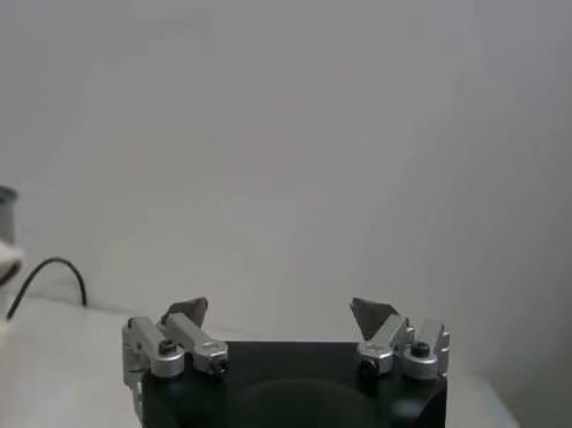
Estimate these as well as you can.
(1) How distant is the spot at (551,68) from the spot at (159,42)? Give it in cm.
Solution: 53.9 cm.
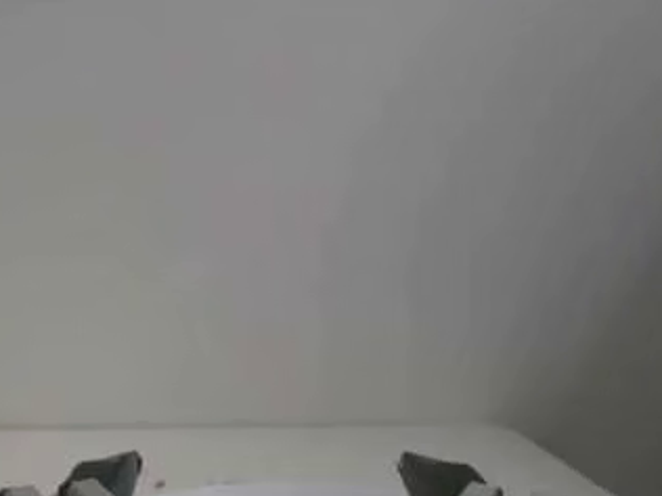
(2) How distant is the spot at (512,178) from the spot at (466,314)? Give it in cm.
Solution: 14.4 cm.
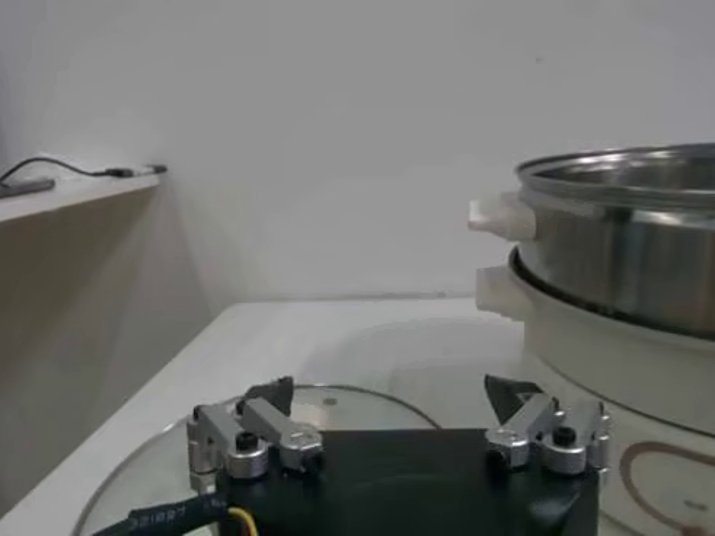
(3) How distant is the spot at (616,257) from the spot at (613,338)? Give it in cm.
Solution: 4.7 cm.
